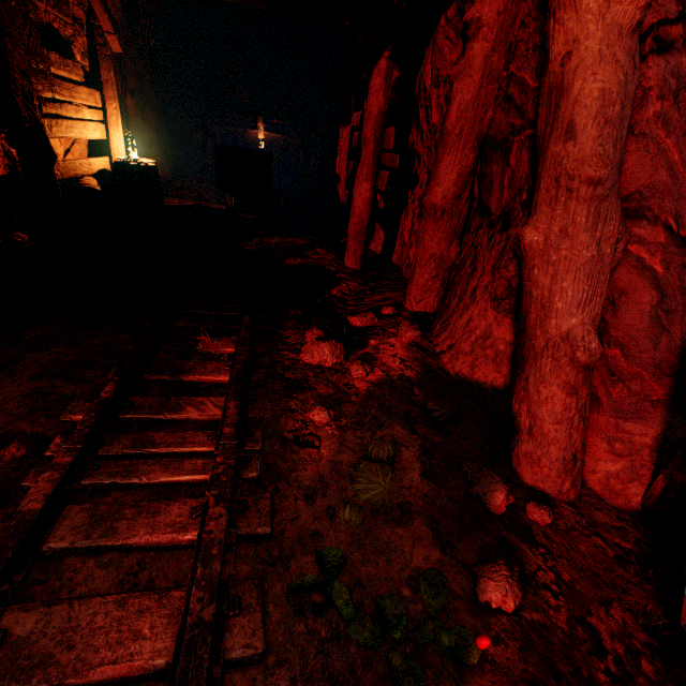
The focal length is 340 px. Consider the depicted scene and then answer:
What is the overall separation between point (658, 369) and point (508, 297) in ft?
3.15

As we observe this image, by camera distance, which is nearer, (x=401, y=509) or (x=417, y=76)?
(x=401, y=509)

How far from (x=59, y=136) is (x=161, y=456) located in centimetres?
569

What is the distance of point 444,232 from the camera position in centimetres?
330

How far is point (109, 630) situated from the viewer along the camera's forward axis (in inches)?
44.6

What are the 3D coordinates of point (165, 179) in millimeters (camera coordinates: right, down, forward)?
(-4990, -4598, 9648)

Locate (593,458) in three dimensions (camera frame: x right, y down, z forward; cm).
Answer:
(147, 68, 202)

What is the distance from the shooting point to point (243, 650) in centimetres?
114

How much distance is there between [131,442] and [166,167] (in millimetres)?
10257

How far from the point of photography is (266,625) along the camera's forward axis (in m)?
1.30

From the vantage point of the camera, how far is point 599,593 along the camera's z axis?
1.53m

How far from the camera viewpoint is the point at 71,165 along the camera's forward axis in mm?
5223

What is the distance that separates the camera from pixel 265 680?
116cm

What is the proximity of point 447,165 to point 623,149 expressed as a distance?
148 centimetres

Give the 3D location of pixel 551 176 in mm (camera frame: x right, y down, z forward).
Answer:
(1127, -901, 1854)

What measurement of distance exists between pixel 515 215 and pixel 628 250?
0.87 metres

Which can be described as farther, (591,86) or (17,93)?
(17,93)

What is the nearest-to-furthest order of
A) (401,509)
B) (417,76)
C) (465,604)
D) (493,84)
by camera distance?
(465,604) < (401,509) < (493,84) < (417,76)

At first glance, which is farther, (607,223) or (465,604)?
(607,223)

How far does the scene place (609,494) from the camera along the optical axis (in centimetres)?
192

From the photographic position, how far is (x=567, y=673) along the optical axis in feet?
4.13

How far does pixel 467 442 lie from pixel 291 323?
6.44 ft

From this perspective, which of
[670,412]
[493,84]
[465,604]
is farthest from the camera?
[493,84]
